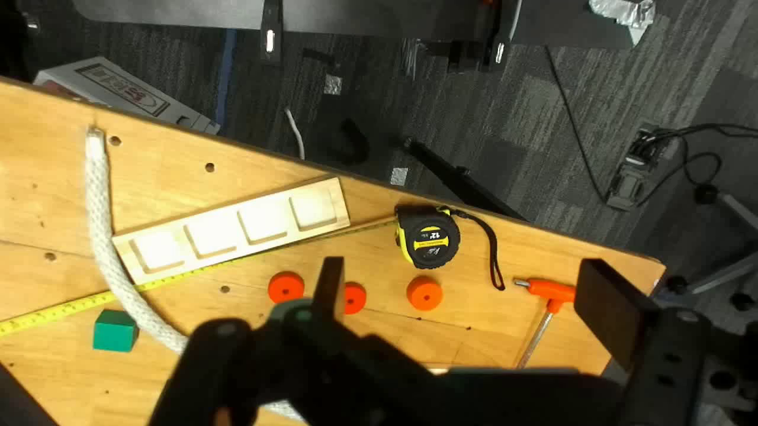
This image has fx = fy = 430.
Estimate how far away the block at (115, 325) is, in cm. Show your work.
True span: about 3.9 cm
Opposite edges: (113, 351), (117, 311)
Span in pixels = sqrt((117 - 113)^2 + (351 - 311)^2) = 40 px
Depth = focal length * true span / span in pixels = 430 * 3.9 / 40 = 41.9 cm
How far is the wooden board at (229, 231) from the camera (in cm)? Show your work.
True span: about 21.7 cm
Opposite edges: (122, 260), (344, 201)
Span in pixels = sqrt((344 - 122)^2 + (260 - 201)^2) = 230 px
Depth = focal length * true span / span in pixels = 430 * 21.7 / 230 = 40.6 cm
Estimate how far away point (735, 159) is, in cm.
151.6
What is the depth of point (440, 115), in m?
1.303
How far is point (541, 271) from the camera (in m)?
0.507
